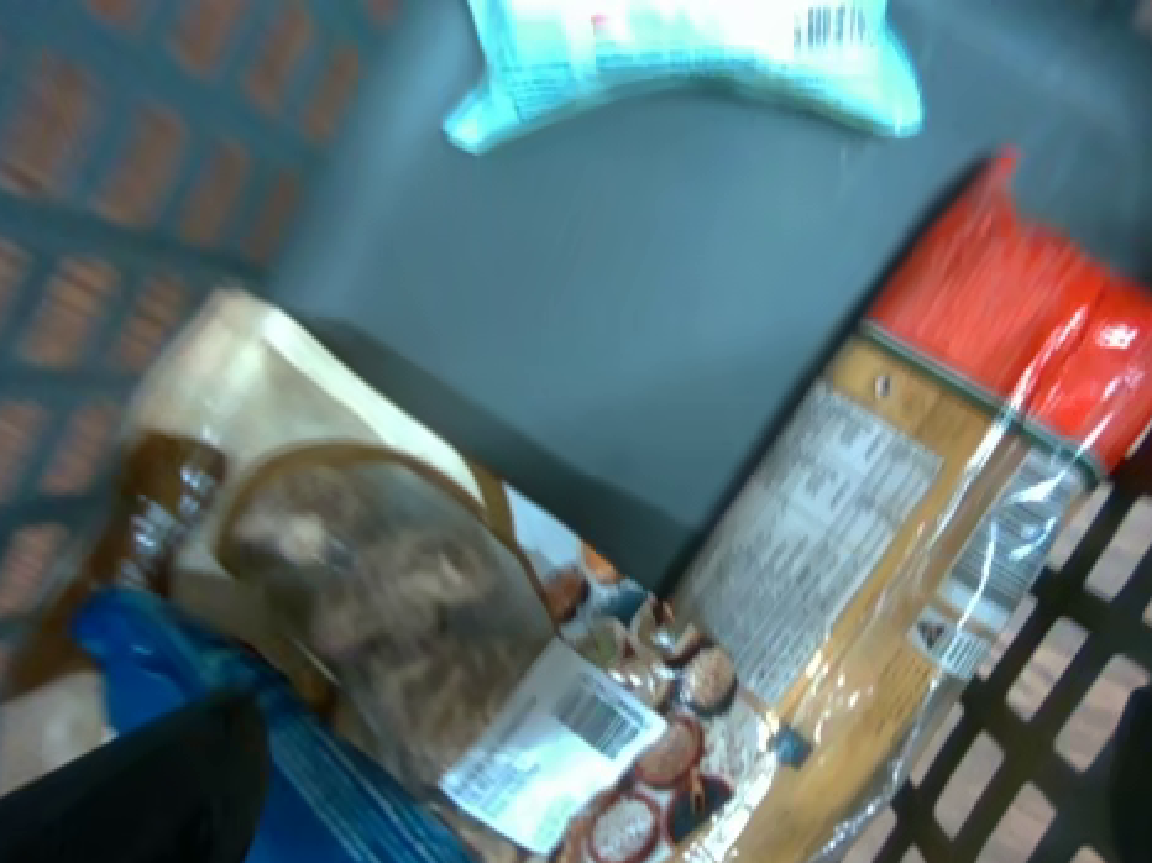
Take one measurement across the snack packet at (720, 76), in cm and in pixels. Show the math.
Physical size ≈ 11.5 cm
Opposite edges: (488, 76), (915, 76)
Size in pixels = 915 − 488 = 427 px
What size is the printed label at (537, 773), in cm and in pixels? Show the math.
Physical size ≈ 4.8 cm
Opposite edges: (494, 827), (612, 680)
Size in pixels = √((612 − 494)² + (827 − 680)²) = 189 px
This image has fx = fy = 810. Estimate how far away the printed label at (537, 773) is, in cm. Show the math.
Depth = focal length × physical size / size in pixels = 810 × 4.8 / 189 = 20.6 cm
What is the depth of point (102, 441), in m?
0.20
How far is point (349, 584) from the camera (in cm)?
21.9
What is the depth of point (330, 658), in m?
0.22
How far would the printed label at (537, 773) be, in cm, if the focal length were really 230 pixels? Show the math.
Depth = focal length × physical size / size in pixels = 230 × 4.8 / 189 = 5.8 cm
